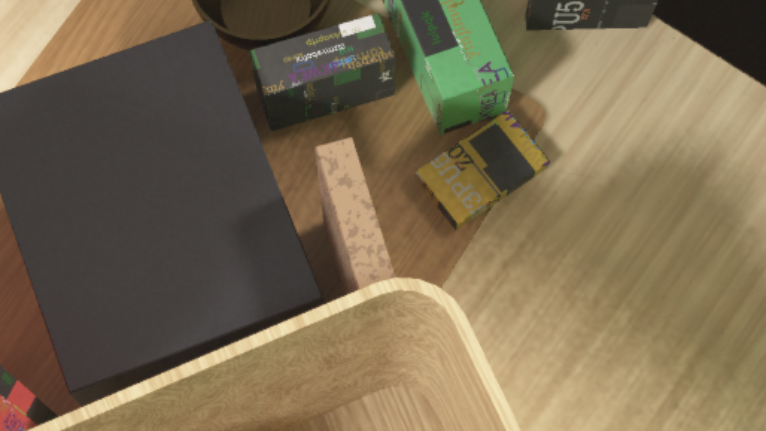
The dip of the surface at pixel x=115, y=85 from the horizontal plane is 0 deg.
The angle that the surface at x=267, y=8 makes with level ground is 0 deg.
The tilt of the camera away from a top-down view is 21 deg.
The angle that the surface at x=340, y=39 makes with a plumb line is 90 deg.
